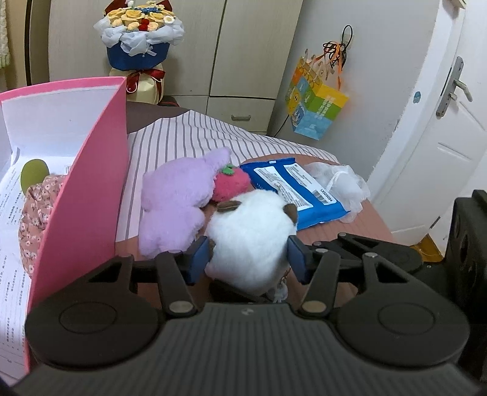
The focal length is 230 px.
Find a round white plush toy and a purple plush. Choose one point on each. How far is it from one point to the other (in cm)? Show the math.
Round white plush toy: pixel (249, 228), depth ≈ 14.3 cm
Purple plush: pixel (180, 187), depth ≈ 19.4 cm
Gap in the image plane ≈ 6.6 cm
Depth gap = 19.4 - 14.3 = 5.1 cm
Total distance = √(gap in the image plane² + depth gap²) = √(6.6² + 5.1²) = 8.3 cm
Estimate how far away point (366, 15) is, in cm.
50.8
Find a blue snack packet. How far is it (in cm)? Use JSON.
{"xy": [281, 176], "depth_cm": 28.5}
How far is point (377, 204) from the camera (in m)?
0.726
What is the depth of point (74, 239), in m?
0.088
